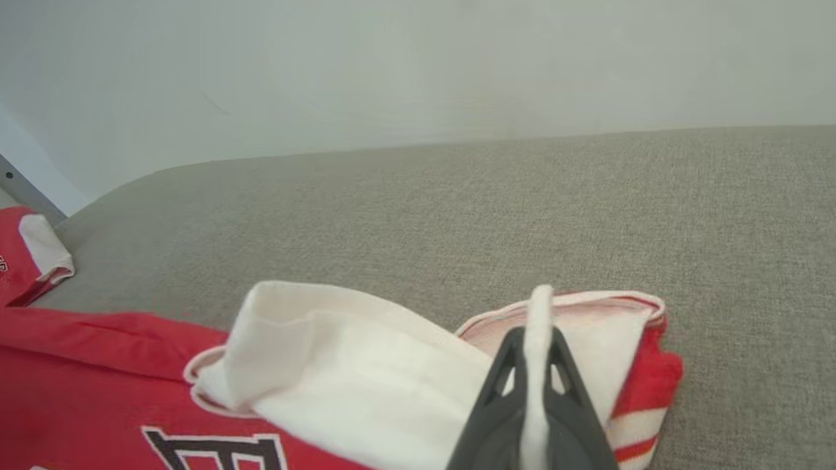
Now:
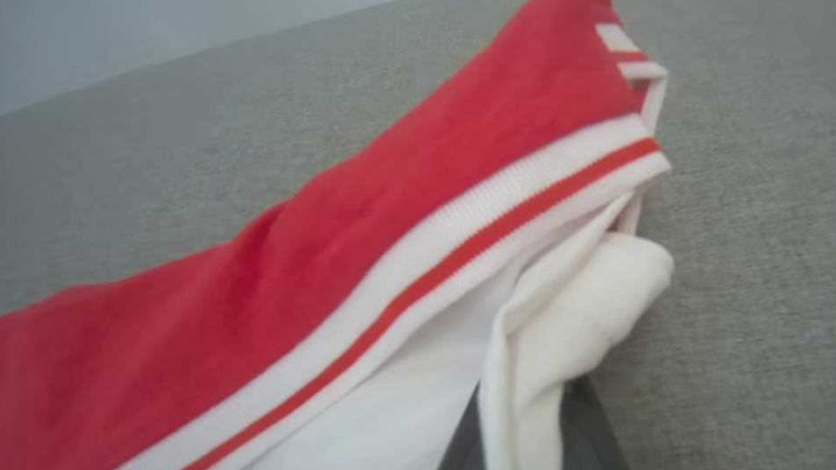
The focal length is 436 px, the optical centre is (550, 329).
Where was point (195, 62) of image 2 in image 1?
[480, 195]
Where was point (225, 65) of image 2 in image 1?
[509, 210]
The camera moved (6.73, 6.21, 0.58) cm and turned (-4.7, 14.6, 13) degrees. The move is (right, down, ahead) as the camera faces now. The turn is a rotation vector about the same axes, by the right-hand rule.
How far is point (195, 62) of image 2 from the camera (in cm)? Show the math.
Match in image 1: (480, 195)
Lens distortion: too large to triangulate
Depth by eye: about 22.5 cm
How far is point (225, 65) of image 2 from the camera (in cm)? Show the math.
Match in image 1: (509, 210)
Lens distortion: too large to triangulate
Depth by eye: about 21.5 cm
